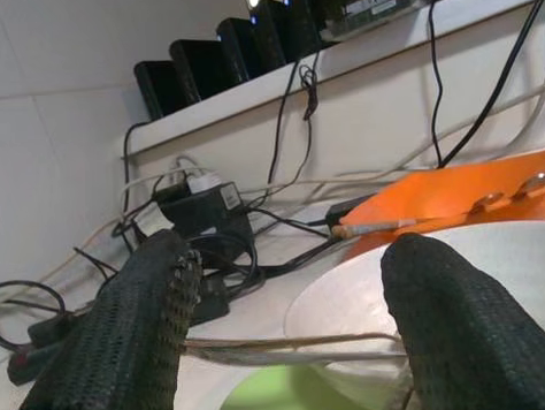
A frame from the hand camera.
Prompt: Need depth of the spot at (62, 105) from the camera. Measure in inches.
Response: 30.2

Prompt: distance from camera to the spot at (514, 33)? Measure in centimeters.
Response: 56.2

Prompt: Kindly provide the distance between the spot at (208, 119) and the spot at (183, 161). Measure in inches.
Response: 4.4

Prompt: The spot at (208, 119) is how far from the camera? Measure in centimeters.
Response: 76.3

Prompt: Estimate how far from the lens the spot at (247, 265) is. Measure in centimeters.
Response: 61.0

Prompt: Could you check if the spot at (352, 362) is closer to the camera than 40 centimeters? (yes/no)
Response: yes

